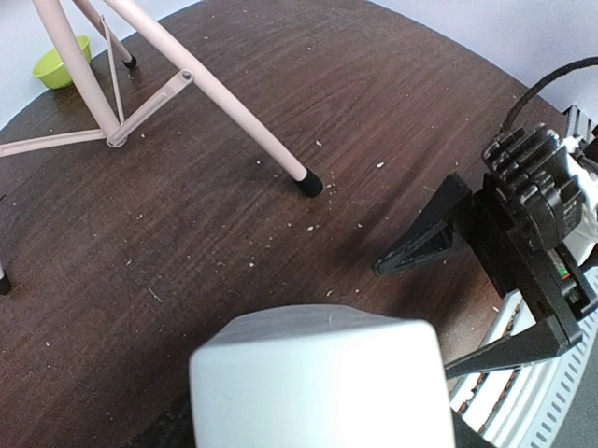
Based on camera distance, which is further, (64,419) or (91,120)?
(91,120)

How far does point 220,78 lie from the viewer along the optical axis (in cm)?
37.2

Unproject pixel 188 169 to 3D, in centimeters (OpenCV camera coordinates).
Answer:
(-12.2, -6.6, 30.5)

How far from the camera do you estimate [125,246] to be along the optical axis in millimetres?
264

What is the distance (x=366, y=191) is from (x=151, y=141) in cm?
24.6

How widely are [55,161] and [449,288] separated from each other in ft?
1.564

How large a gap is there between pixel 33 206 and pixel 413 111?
1.586 feet

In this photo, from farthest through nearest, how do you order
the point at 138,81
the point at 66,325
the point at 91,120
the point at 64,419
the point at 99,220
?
the point at 138,81
the point at 91,120
the point at 99,220
the point at 66,325
the point at 64,419

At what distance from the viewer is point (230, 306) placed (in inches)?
9.70

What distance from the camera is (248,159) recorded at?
0.312 m

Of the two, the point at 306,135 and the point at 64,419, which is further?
the point at 306,135

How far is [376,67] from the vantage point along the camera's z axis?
396 millimetres

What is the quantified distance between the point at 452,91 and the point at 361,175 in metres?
0.224

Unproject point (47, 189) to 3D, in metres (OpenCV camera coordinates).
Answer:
(-0.316, -0.054, 0.291)

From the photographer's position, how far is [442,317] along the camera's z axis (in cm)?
24.7

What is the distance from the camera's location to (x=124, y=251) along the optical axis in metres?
0.262

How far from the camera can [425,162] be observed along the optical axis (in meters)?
0.320

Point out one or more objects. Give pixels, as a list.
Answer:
- small lime-green bowl (61, 63)
